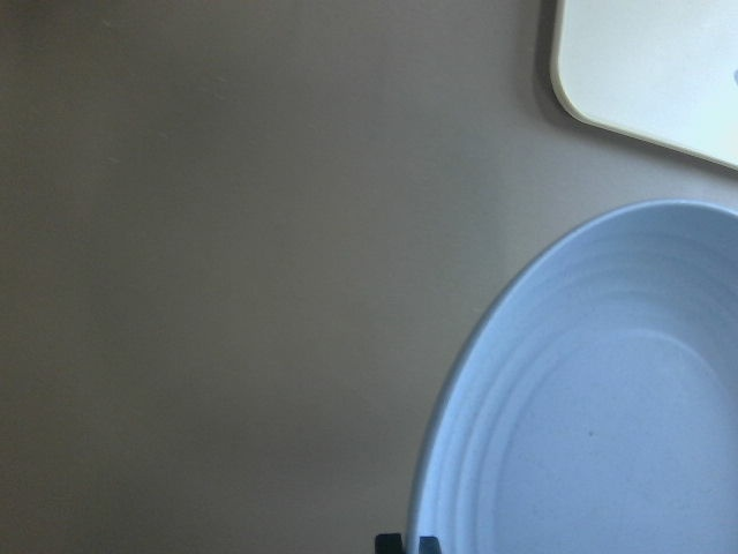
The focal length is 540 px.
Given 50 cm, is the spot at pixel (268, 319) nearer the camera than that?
Yes
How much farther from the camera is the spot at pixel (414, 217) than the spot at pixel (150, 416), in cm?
6.3
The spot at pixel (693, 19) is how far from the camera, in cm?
41.8
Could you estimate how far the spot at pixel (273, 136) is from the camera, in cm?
29.5
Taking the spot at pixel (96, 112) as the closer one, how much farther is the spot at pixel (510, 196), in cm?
9.6
